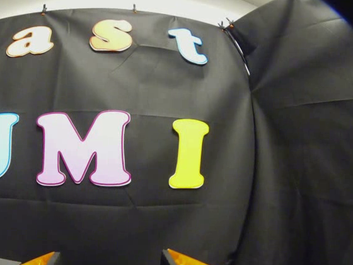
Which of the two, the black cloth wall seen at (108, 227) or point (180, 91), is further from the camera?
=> point (180, 91)
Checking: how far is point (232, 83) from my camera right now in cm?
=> 99.7 cm
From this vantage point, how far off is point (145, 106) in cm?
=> 80.0 cm
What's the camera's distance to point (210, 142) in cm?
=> 86.3 cm
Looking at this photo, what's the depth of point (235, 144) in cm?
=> 89.3 cm
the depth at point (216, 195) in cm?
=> 81.1 cm
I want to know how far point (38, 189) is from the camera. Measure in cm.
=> 58.3 cm
